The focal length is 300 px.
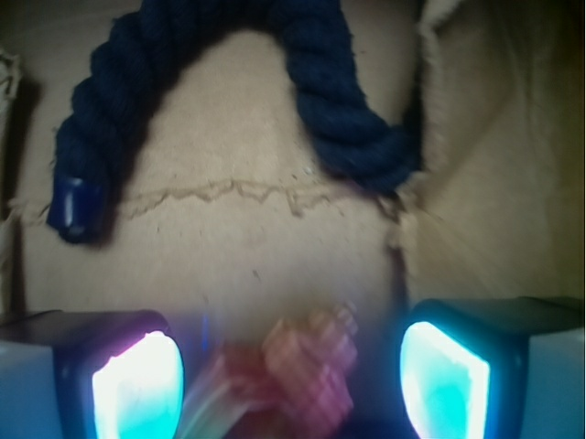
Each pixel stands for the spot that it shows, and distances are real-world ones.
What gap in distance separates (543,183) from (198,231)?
105 mm

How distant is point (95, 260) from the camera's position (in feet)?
0.262

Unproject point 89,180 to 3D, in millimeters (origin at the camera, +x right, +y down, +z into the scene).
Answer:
(-46, -11, 72)

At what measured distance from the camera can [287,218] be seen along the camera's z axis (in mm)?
84

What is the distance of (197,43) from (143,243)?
0.196 ft

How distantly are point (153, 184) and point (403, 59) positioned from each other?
8.3 cm

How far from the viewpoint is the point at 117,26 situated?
0.237 feet

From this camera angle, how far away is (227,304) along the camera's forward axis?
8.1 centimetres

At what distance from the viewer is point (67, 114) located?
8.2 cm

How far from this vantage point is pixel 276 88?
8.7 centimetres

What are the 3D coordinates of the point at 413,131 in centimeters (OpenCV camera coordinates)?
(3.4, -2.4, 7.5)

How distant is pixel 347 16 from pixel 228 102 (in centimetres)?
4.6

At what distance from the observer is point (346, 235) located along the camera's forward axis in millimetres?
85

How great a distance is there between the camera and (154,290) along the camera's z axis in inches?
3.17

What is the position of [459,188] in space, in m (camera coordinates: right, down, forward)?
(0.053, -0.010, 0.086)

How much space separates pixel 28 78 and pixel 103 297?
69 millimetres

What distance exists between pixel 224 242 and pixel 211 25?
6.2cm

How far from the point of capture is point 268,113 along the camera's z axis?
0.086 metres
